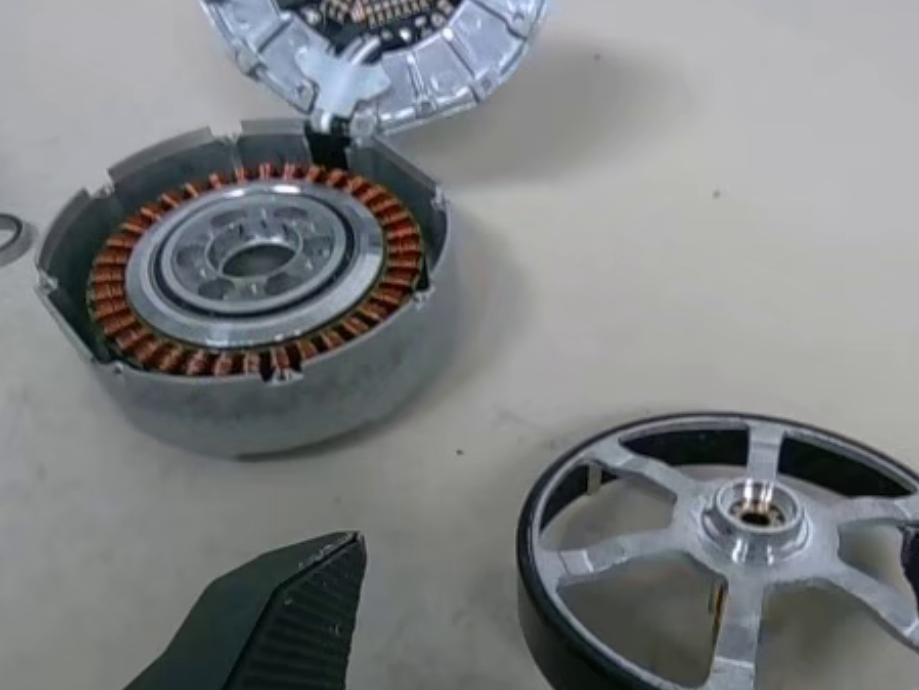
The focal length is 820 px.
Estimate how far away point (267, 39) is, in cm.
20.7
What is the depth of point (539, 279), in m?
0.22
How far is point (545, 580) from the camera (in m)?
0.14
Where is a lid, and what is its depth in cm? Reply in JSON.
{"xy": [371, 52], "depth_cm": 21.1}
